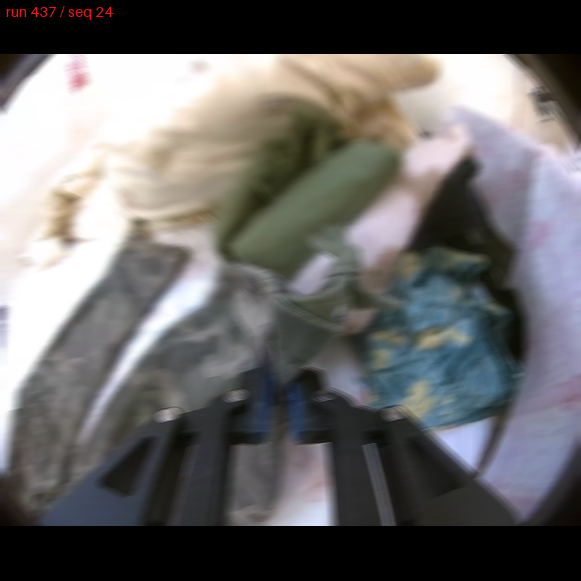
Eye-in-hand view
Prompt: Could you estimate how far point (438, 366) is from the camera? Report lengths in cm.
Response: roughly 13.2 cm

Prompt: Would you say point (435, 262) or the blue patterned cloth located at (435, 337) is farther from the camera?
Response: point (435, 262)

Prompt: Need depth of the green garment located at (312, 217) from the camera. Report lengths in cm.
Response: roughly 15.9 cm

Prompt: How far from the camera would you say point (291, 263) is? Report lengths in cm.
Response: roughly 18.1 cm

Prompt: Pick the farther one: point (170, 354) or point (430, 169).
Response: point (170, 354)

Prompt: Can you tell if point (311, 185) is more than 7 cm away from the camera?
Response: yes

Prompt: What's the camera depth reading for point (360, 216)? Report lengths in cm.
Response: roughly 14.5 cm

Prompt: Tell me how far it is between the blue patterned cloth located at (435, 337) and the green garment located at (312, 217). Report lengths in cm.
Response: roughly 13.1 cm

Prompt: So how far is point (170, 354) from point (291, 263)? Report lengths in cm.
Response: roughly 16.8 cm

